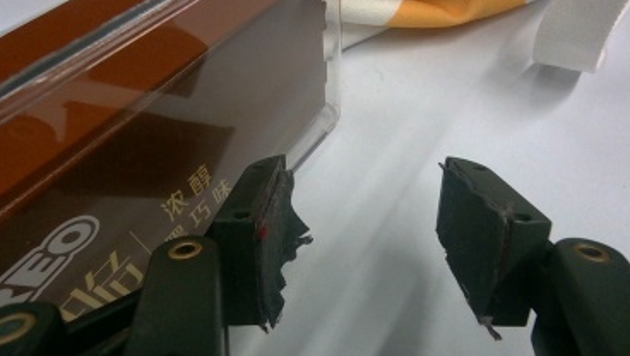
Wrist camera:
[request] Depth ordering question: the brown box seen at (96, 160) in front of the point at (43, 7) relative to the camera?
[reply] Yes.
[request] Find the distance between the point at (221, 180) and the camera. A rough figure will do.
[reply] Roughly 10 cm.
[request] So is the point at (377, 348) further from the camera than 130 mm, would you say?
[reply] No.
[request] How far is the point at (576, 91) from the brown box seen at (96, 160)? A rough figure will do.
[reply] roughly 18 cm
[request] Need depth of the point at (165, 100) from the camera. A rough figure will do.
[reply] 8 cm from the camera.
